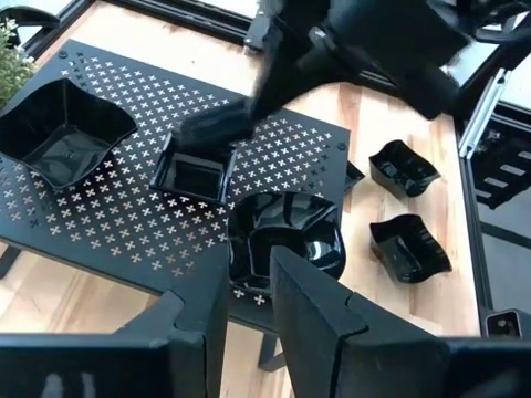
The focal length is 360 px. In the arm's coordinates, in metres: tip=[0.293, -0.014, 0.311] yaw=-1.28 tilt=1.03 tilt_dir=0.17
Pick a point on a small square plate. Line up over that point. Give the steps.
Small square plate: at (196, 175)
Where the gripper would land: (192, 378)
Offset right in the image ≈ -0.008 m
Offset up in the image ≈ 0.153 m
Image right, in the arm's axes = (cos(yaw), sin(yaw)) = (cos(-1.28), sin(-1.28)) = (0.287, -0.958)
Image up, in the arm's axes = (-sin(yaw), cos(yaw)) = (0.958, 0.287)
Move = offset right * image right + offset up * image up = -0.008 * (0.287, -0.958) + 0.153 * (0.958, 0.287) = (0.144, 0.052) m
Target = tip + move = (0.293, -0.014) + (0.144, 0.052) = (0.437, 0.038) m
Length of the move = sqrt(0.144^2 + 0.052^2) = 0.153 m
Lined up before moving (within 0.02 m)? 0.153 >= 0.02, so no
